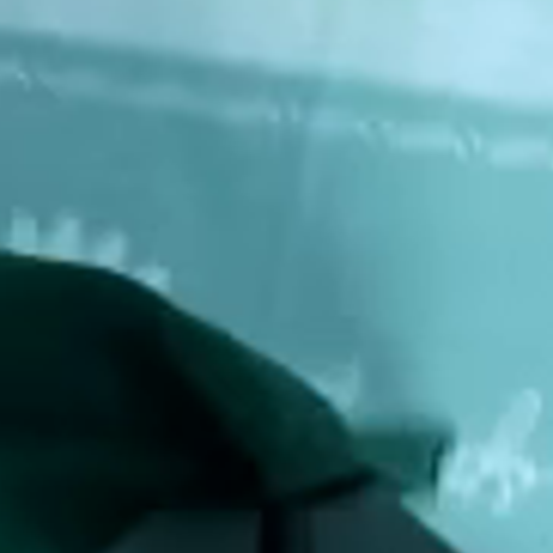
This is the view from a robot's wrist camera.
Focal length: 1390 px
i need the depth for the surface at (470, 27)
roughly 51.4 centimeters

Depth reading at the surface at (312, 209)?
roughly 51.6 centimeters

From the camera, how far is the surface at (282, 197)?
roughly 51.9 centimeters

